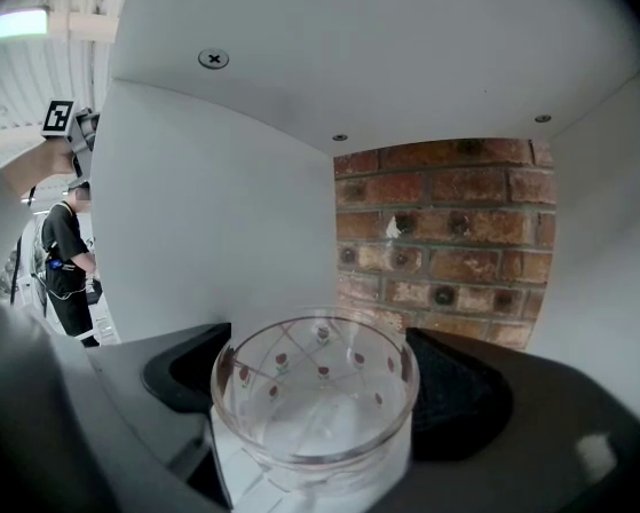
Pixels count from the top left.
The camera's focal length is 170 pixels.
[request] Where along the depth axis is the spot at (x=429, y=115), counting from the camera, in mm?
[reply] That's 102 millimetres.
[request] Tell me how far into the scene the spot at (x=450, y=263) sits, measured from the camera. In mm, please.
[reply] Approximately 242 millimetres.
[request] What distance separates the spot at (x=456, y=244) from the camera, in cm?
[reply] Around 23.1 centimetres.
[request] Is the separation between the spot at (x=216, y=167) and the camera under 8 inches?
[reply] yes
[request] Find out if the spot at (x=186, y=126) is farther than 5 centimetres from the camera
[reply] yes
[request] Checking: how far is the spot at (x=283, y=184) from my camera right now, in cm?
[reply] The spot at (x=283, y=184) sits about 14.4 centimetres away.
